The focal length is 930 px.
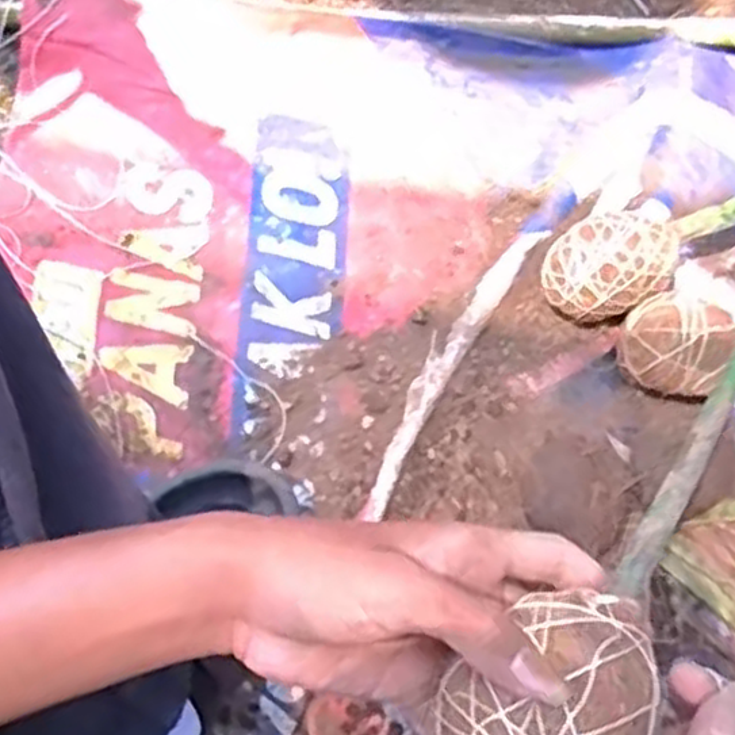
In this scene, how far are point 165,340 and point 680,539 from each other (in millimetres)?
392

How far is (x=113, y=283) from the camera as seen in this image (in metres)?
0.704

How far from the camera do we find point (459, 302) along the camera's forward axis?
2.292ft

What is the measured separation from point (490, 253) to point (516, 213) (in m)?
0.040

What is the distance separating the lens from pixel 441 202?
0.731 meters

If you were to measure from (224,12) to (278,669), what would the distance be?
0.592 m

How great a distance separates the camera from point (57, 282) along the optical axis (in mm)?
702

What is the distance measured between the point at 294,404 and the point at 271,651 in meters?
0.360

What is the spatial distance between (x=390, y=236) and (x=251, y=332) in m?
0.132

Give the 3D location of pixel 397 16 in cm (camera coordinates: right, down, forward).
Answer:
(2.5, -29.1, 76.7)

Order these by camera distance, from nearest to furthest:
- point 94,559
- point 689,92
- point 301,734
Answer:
point 94,559 → point 301,734 → point 689,92

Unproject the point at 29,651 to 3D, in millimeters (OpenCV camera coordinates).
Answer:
(-109, 92, 303)

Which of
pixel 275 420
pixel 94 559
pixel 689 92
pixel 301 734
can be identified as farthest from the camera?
pixel 689 92

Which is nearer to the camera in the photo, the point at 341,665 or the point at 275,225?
the point at 341,665

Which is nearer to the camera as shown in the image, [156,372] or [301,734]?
[301,734]

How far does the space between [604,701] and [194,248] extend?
0.518 metres

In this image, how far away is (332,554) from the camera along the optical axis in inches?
11.73

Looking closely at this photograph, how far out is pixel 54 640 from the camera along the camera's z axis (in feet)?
0.998

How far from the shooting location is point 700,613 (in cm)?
63.5

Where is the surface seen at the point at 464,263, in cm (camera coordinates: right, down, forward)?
(7.5, -8.0, 71.1)

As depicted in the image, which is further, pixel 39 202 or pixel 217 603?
pixel 39 202

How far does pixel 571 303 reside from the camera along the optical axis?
0.659m

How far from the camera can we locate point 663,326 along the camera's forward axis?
62.6cm
